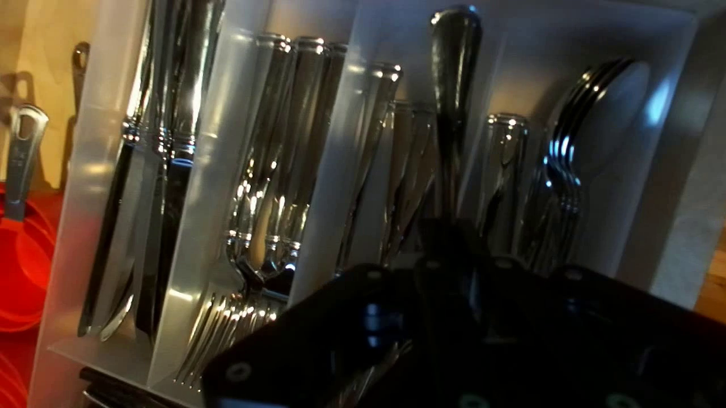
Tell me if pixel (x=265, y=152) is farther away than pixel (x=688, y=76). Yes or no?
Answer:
yes
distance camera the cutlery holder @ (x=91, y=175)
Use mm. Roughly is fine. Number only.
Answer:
252
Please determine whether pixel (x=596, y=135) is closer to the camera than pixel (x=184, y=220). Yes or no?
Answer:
yes
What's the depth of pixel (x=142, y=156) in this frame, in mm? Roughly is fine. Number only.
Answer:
265
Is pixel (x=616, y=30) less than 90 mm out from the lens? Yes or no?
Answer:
no
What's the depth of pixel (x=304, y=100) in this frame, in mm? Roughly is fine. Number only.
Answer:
246
